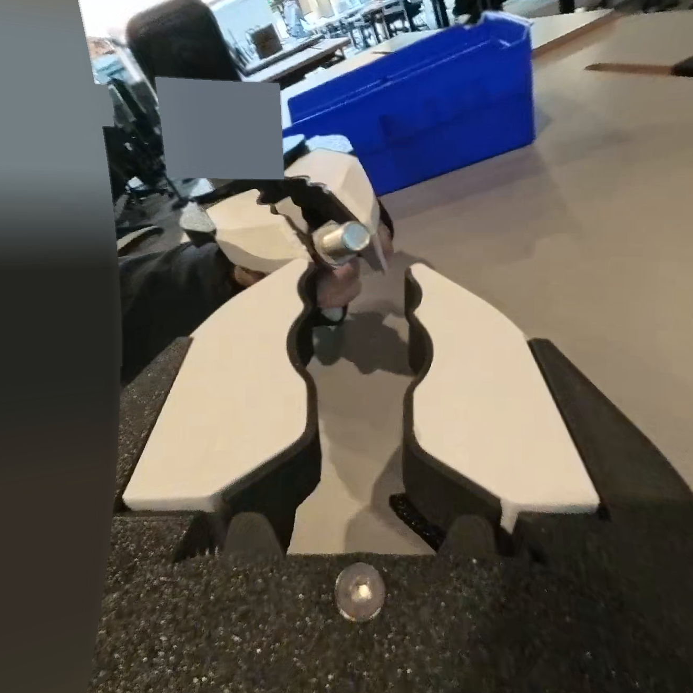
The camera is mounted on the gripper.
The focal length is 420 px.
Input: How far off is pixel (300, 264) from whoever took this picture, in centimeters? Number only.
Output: 11.8
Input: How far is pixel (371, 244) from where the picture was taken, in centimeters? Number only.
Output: 18.2
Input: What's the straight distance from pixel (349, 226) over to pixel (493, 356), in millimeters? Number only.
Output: 63
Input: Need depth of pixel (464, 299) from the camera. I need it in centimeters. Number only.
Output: 10.5
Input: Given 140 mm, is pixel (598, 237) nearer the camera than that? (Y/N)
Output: N
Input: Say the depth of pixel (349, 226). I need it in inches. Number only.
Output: 5.0
